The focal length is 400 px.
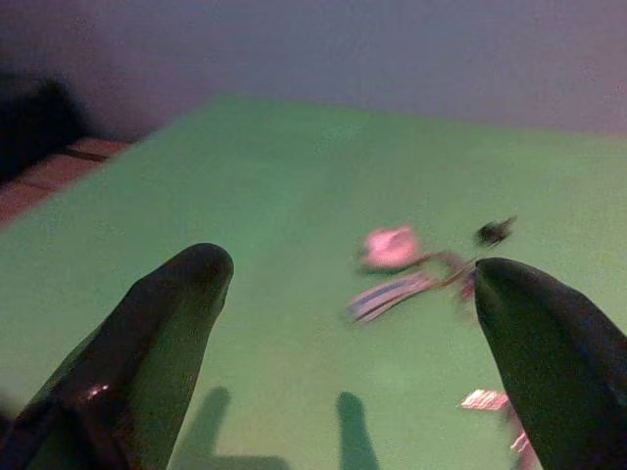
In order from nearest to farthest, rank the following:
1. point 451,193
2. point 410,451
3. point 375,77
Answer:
point 410,451
point 451,193
point 375,77

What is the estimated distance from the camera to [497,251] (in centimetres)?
30.4

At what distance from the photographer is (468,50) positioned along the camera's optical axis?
407mm

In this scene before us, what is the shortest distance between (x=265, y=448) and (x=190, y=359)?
0.157 meters

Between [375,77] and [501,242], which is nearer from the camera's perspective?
[501,242]

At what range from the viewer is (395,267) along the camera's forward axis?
28.4 centimetres

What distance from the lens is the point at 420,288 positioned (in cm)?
27.8

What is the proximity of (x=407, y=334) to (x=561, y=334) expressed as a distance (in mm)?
194

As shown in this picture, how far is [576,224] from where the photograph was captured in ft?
1.055

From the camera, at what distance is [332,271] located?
0.298 metres

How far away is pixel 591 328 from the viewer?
2.62 inches

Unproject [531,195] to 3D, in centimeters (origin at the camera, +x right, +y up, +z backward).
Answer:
(18.9, 3.7, -35.2)

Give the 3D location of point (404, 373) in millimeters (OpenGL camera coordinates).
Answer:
(51, -81, -238)

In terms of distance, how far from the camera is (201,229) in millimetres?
349

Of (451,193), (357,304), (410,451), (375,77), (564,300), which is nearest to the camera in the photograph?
(564,300)

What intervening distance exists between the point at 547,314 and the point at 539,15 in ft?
1.301

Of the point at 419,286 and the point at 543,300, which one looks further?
the point at 419,286

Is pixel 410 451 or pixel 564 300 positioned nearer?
pixel 564 300

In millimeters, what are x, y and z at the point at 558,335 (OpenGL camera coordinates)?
(42, -17, -70)

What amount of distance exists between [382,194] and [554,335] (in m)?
0.302

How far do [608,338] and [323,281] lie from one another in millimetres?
232

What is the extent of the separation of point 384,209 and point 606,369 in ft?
0.961

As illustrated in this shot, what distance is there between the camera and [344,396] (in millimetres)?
230
